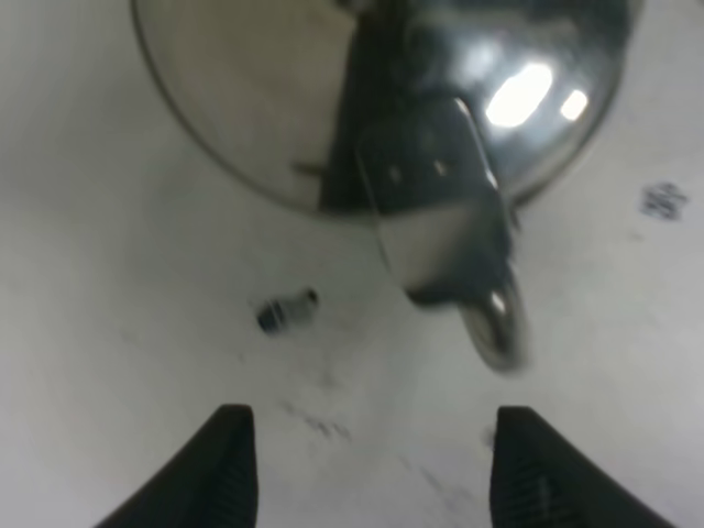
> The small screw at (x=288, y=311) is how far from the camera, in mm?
199 millimetres.
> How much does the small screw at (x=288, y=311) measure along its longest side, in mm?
20 millimetres.
